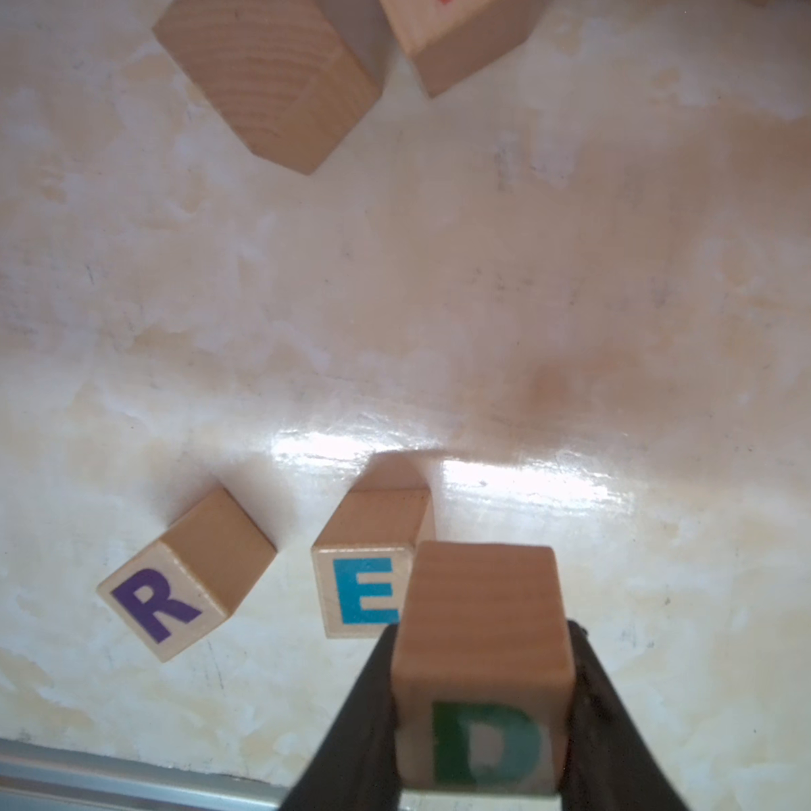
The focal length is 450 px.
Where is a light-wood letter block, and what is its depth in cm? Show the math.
Pixel: (483, 666)
Edge pixels: (392, 663), (574, 672)
Size in the image = √((574 - 392)² + (672 - 663)²) = 182 px
True size ≈ 2.9 cm
Depth = focal length · true size / size in the image = 450 · 2.9 / 182 = 7.2 cm
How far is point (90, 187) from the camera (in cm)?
13.2
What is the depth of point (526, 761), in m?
0.07
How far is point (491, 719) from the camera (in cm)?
7.0
